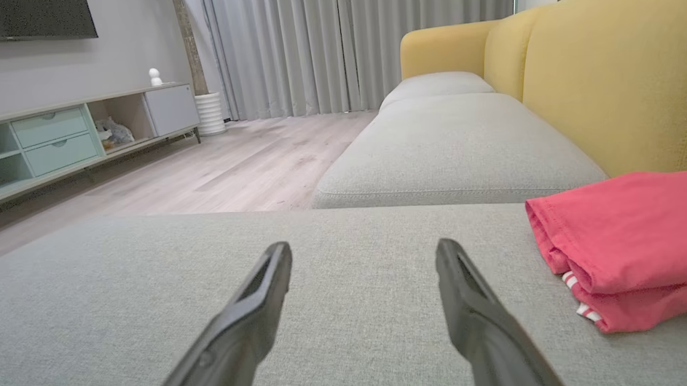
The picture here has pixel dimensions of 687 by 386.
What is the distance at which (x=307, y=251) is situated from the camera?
0.365 m

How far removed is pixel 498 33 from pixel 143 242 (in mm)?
2131

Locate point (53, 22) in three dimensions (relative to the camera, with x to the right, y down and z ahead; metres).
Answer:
(-1.718, -1.012, 2.210)

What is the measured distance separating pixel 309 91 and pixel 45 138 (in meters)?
2.406

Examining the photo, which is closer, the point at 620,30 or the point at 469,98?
the point at 620,30

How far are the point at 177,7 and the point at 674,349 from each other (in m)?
3.702

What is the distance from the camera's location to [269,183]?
6.130ft

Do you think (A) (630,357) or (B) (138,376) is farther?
(B) (138,376)

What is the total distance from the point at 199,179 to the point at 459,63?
1941mm

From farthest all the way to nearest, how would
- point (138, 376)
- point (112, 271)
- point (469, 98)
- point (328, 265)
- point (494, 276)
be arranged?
point (469, 98) → point (112, 271) → point (328, 265) → point (494, 276) → point (138, 376)

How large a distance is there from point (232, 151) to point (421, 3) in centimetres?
216.6

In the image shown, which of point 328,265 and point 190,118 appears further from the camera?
point 190,118

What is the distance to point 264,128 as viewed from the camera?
3477mm

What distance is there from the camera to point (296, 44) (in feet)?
12.212

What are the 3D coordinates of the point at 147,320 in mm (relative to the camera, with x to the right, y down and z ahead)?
(-164, 106, 296)

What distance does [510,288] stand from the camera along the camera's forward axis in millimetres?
270

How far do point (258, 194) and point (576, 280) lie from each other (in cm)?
158.6

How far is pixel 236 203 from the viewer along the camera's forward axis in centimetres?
163.2

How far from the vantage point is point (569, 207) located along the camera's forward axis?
0.993 ft

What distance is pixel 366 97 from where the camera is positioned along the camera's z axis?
12.251ft

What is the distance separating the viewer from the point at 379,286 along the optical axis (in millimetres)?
292

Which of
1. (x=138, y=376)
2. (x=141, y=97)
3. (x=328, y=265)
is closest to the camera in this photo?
(x=138, y=376)

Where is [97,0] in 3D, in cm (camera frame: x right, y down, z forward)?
(-171.7, -134.3, 261.9)
